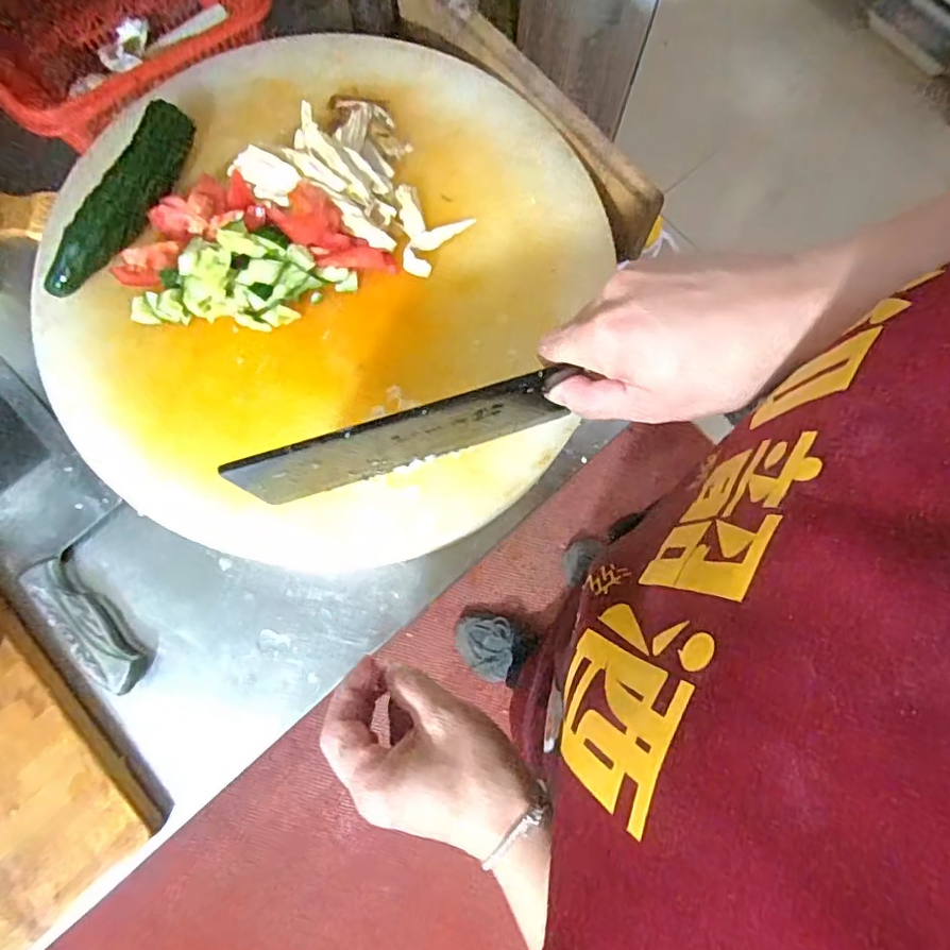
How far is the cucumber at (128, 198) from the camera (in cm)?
41.2
